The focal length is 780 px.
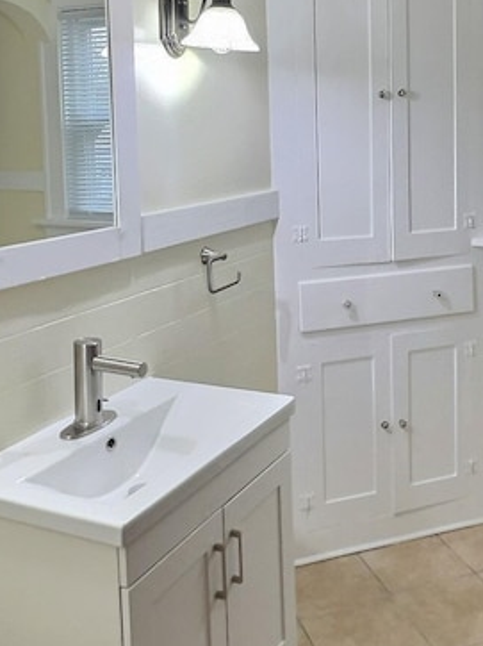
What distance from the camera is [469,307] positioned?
279cm

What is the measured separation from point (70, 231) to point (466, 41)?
159 centimetres

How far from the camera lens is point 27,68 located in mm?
1661

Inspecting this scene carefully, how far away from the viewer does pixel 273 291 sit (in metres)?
2.63

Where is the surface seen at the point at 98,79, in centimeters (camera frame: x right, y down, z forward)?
(-34, -58, 182)

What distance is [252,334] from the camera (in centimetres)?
255

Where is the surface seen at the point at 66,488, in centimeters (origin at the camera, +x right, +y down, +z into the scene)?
(-34, 32, 169)

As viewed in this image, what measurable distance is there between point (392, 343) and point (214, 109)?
107cm

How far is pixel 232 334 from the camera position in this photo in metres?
2.46

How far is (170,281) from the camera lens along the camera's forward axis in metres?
2.15

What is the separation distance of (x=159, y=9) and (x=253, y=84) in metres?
0.50

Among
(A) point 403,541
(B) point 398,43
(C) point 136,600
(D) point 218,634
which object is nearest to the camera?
(C) point 136,600

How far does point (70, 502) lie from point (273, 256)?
131 centimetres

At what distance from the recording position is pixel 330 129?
254cm

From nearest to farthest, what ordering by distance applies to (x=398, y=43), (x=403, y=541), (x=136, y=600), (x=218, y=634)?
(x=136, y=600), (x=218, y=634), (x=398, y=43), (x=403, y=541)

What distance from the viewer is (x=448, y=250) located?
272 centimetres

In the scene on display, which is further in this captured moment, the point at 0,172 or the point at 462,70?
the point at 462,70

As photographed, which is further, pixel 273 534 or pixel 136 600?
pixel 273 534

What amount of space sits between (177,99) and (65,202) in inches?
19.7

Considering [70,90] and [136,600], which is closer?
[136,600]

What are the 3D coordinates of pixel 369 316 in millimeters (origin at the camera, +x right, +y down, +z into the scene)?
(451, -26, 2706)

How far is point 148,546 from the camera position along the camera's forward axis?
1467 millimetres

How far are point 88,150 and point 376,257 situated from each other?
1189mm
